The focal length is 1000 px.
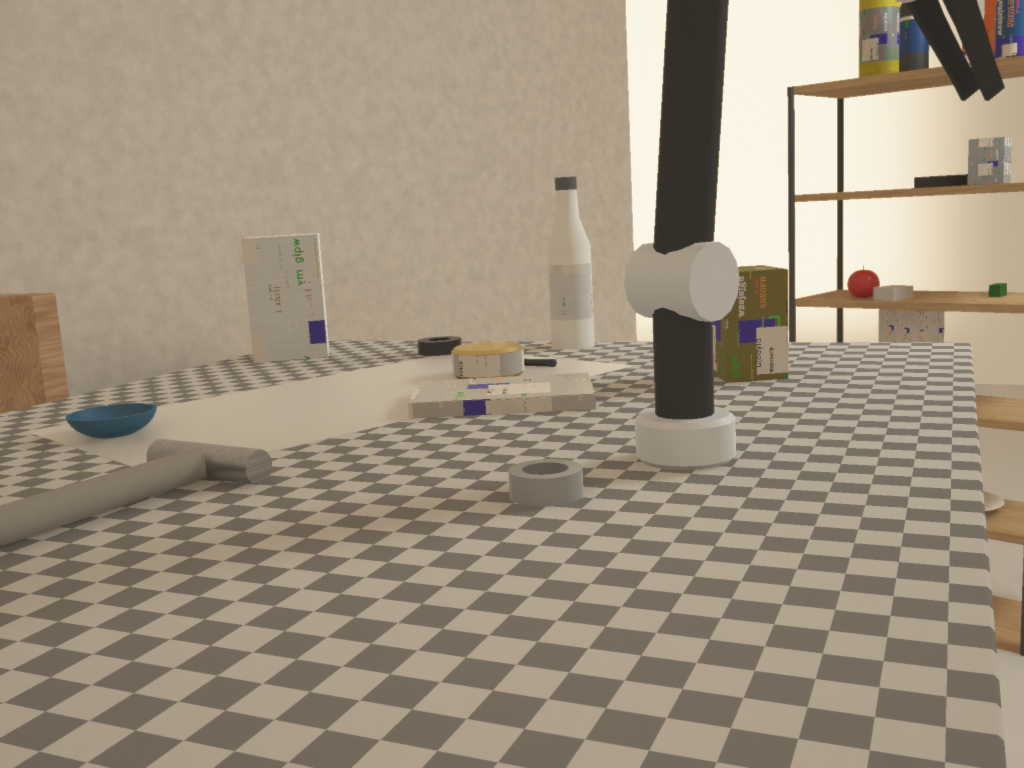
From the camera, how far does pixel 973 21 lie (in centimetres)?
95.5

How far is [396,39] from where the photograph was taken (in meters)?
4.88

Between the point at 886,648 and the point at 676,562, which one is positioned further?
the point at 676,562

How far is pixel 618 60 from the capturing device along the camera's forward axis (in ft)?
20.11

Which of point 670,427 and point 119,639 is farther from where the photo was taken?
point 670,427

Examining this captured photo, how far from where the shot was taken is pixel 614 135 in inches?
242.51

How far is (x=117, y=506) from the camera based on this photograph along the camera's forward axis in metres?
0.70

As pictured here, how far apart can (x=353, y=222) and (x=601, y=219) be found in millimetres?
1892

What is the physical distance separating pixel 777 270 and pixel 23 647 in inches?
31.39

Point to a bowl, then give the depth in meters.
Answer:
(114, 424), 0.928 meters

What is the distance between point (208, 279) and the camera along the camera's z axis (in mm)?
4262

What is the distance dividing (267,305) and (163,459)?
67.9cm

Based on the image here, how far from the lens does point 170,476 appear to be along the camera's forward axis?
73.3cm

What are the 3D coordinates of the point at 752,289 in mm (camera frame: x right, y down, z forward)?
(250, -98, 1043)

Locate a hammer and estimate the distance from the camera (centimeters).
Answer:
(133, 485), 70.6 centimeters

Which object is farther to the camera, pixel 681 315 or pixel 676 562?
pixel 681 315

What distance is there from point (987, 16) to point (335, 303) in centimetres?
321.6

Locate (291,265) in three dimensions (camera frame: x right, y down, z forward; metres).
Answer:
(-0.306, -0.164, 1.387)

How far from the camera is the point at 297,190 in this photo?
14.914 ft
